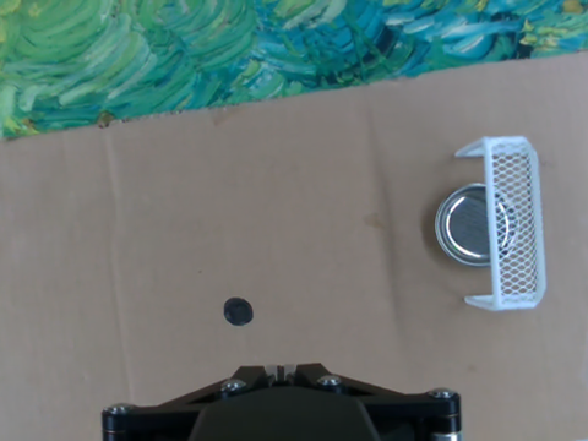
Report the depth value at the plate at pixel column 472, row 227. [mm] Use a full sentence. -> The z-distance from the camera to the plate at pixel column 472, row 227 is 398mm.
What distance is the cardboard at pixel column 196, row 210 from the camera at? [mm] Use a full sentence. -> Measured from the camera, the cardboard at pixel column 196, row 210 is 400mm away.
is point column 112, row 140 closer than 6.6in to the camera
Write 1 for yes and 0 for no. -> 0
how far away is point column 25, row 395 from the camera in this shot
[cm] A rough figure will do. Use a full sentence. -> The camera is separated from point column 25, row 395 by 39cm.
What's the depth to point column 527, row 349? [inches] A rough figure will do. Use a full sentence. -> The distance between the lens and point column 527, row 349 is 16in.
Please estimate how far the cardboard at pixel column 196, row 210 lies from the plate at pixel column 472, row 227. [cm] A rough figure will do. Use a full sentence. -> Going straight from the cardboard at pixel column 196, row 210 to the plate at pixel column 472, row 227 covers 20cm.
